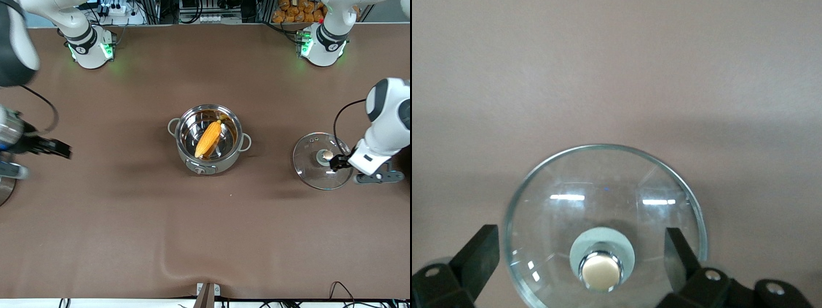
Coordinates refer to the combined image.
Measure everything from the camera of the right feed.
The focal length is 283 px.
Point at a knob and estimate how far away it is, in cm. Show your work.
Position in the image: (603, 271)
Endpoints: (581, 269), (621, 274)
Size in the image = √((621 − 581)² + (274 − 269)²) = 40 px
True size ≈ 4.0 cm
Distance = focal length × true size / size in the image = 283 × 4.0 / 40 = 28.3 cm
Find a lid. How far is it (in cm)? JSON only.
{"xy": [604, 184], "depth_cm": 32.8}
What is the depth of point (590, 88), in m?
0.320
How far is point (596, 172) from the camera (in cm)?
32.7
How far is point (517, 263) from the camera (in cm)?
34.3
